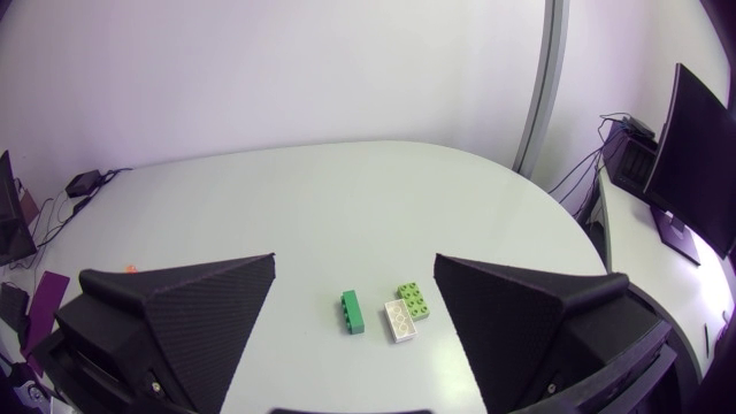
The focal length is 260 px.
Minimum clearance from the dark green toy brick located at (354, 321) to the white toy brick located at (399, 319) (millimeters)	36 mm
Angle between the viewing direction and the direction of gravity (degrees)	49 degrees
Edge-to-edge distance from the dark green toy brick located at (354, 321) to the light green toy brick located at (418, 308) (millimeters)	69 mm
